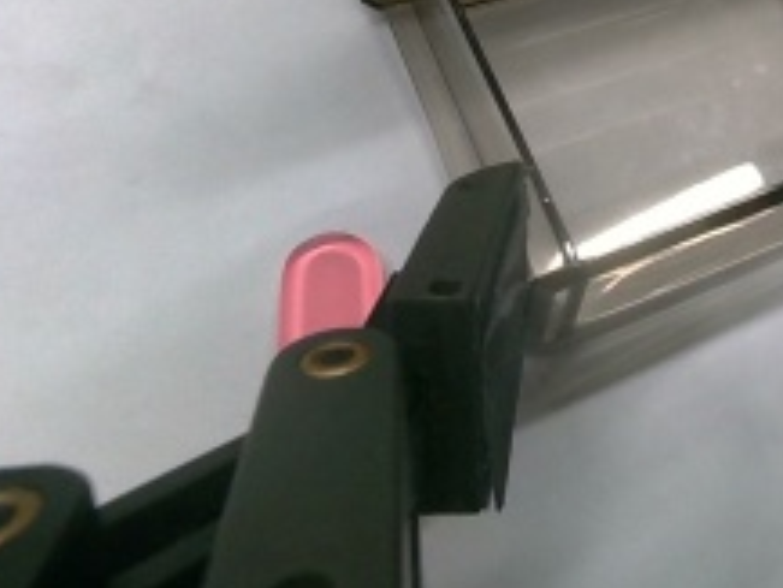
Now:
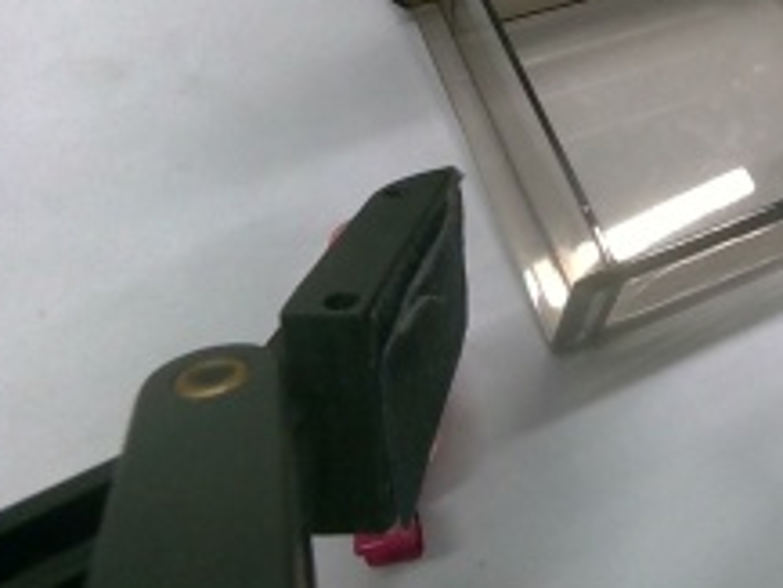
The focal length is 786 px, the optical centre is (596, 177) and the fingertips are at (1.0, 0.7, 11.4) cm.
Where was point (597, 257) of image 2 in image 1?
[559, 254]
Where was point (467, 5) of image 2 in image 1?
[437, 0]
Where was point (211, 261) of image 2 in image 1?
[161, 284]
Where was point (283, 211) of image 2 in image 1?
[240, 230]
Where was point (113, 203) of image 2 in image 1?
[58, 222]
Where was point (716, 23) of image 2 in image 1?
[700, 6]
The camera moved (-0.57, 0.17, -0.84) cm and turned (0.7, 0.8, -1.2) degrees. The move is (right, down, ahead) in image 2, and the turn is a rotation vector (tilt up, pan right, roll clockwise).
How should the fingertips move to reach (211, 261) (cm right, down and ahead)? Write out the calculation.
Match in image 1: (161, 284)
Lens distortion: small
Corrected for the turn = (161, 284) rotated by (-0.7, -0.8, 1.2) degrees = (144, 285)
Disparity in x = 144 − 211 = -67 px
Pixels from centre = 144 − 596 = -452 px
Depth = (focal length × move right − pixels from centre × move ahead) / disparity = (786 × (-0.57) − (-452) × (-0.84)) / (-67) = (-448.02 − 379.68) / (-67) = -827.7 / (-67) = 12.4 cm
Right of the camera = (x − centre x) × depth / focal length = (211 − 596) × 12.4 / 786 = -6.1 cm
Down from the camera = (y − centre y) × depth / focal length = (261 − 177) × 12.4 / 786 = 1.3 cm
Offset = (right, down, depth) − fingertips = (-6.1, 1.3, 12.4) − (1.0, 0.7, 11.4) = (-7.1, 0.6, 1.0) cm
Between the fingers? no
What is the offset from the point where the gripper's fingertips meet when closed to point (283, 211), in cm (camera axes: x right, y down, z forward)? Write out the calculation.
Match in image 1: (240, 230)
Lens distortion: small
Corrected for the turn = (240, 230) rotated by (-0.7, -0.8, 1.2) degrees = (225, 232)
Disparity in x = 225 − 283 = -58 px
Pixels from centre = 225 − 596 = -371 px
Depth = (focal length × move right − pixels from centre × move ahead) / disparity = (786 × (-0.57) − (-371) × (-0.84)) / (-58) = (-448.02 − 311.64) / (-58) = -759.66 / (-58) = 13.1 cm
Right of the camera = (x − centre x) × depth / focal length = (283 − 596) × 13.1 / 786 = -5.2 cm
Down from the camera = (y − centre y) × depth / focal length = (211 − 177) × 13.1 / 786 = 0.6 cm
Offset = (right, down, depth) − fingertips = (-5.2, 0.6, 13.1) − (1.0, 0.7, 11.4) = (-6.2, -0.1, 1.7) cm
Between the fingers? no
